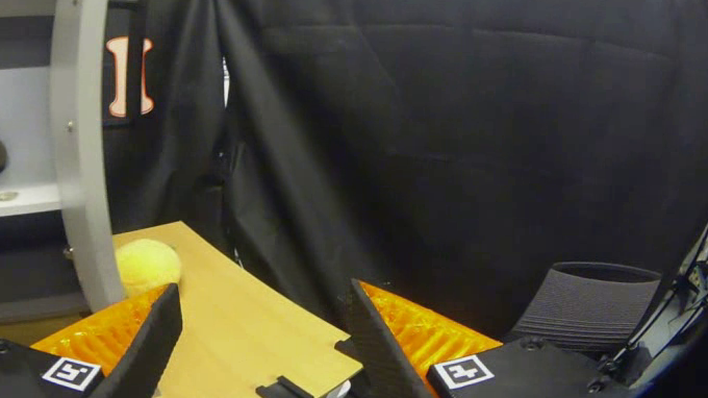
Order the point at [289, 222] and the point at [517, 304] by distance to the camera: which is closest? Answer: The point at [517, 304]
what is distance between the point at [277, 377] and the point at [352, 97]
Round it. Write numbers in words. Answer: Seventy-seven centimetres
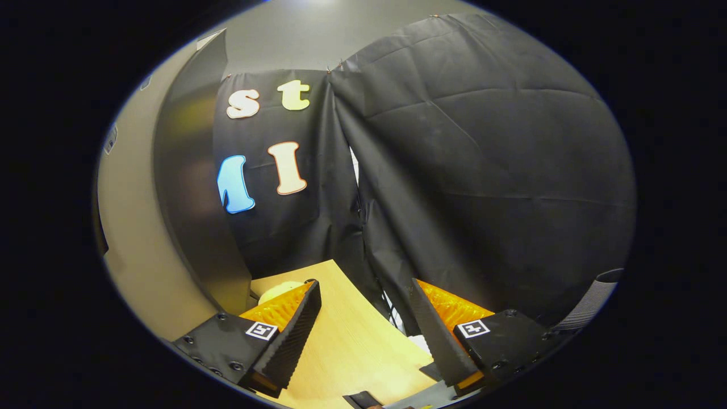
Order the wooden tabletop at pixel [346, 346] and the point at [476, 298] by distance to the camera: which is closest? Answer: The wooden tabletop at pixel [346, 346]
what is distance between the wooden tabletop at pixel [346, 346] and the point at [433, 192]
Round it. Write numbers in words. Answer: Sixty-one centimetres
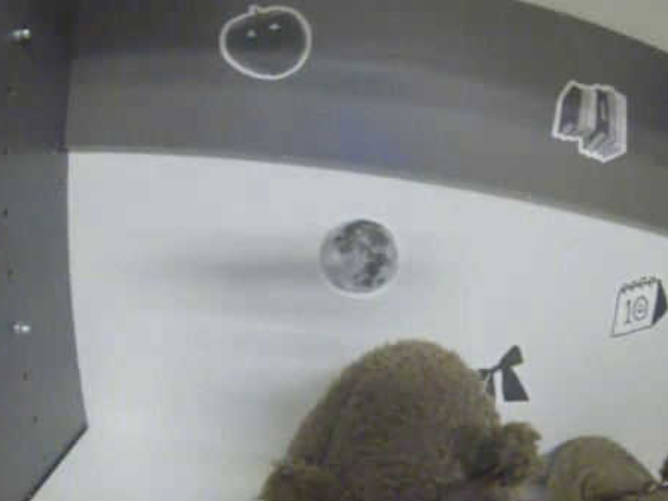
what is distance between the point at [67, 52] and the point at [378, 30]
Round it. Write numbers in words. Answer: Fourteen centimetres
